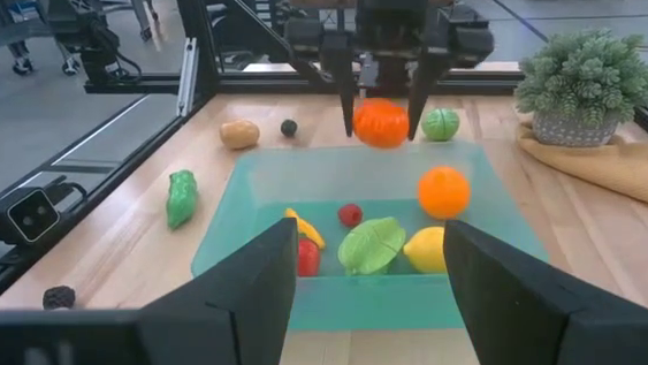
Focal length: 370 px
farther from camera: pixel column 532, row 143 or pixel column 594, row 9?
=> Pixel column 594, row 9
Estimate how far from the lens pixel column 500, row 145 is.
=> 50.9 cm
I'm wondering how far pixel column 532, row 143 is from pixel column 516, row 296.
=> 47.2 cm
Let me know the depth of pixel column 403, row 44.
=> 33.4 cm
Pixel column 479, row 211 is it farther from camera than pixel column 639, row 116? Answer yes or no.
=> No
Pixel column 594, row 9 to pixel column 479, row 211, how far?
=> 495.0 cm
